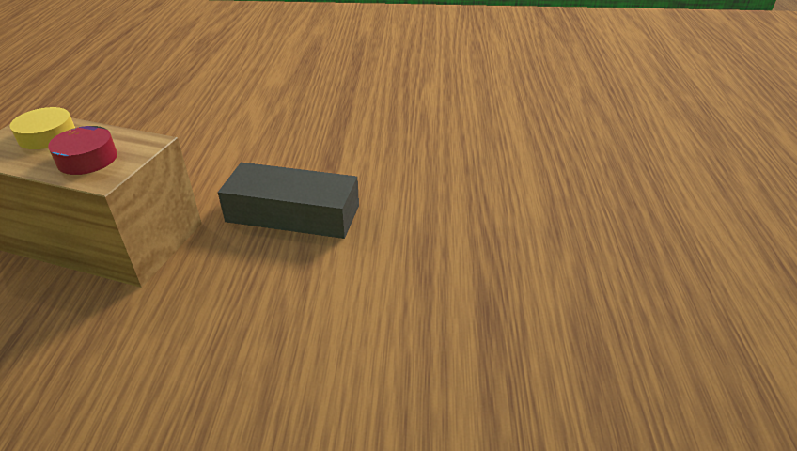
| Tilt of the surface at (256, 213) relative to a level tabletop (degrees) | 90° |
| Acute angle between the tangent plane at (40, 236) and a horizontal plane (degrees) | 90° |
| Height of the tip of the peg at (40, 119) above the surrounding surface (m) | 0.009 m |
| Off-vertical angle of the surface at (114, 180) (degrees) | 89° |
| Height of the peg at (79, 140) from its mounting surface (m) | 0.011 m |
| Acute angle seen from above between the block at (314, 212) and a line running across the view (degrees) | 12° |
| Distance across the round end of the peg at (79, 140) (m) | 0.027 m |
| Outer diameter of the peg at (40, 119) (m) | 0.027 m |
